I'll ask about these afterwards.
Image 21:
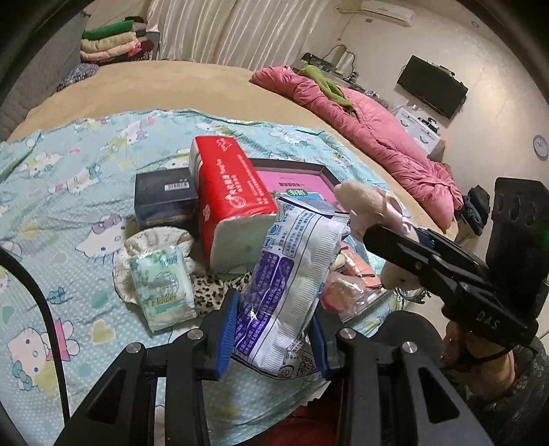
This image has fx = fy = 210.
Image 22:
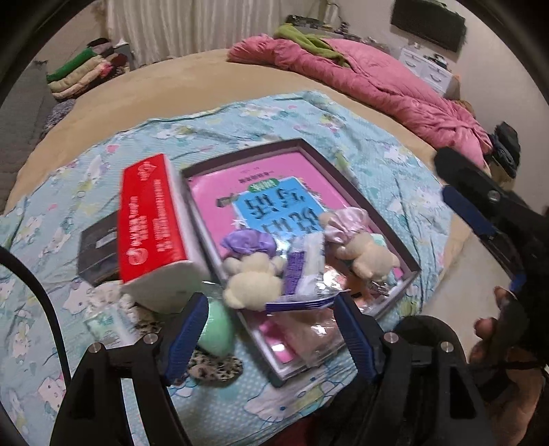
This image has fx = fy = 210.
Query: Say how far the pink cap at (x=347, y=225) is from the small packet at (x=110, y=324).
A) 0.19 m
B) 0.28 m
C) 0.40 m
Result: B)
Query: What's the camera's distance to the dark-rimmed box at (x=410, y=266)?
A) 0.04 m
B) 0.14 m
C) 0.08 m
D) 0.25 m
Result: D)
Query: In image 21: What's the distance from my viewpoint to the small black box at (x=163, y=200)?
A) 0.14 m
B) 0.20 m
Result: B)
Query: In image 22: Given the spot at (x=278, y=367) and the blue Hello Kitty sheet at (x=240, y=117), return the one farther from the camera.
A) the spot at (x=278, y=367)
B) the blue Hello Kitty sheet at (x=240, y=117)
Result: B)
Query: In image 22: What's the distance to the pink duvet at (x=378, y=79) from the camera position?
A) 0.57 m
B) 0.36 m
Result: A)
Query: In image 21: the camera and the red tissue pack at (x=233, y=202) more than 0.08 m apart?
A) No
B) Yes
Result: B)
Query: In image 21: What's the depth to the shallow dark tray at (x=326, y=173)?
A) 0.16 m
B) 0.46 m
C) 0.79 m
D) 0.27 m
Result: B)
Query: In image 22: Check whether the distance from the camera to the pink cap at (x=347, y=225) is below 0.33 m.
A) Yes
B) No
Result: A)
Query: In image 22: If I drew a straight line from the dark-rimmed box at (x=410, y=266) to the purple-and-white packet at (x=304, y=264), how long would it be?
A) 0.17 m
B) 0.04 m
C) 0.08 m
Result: A)
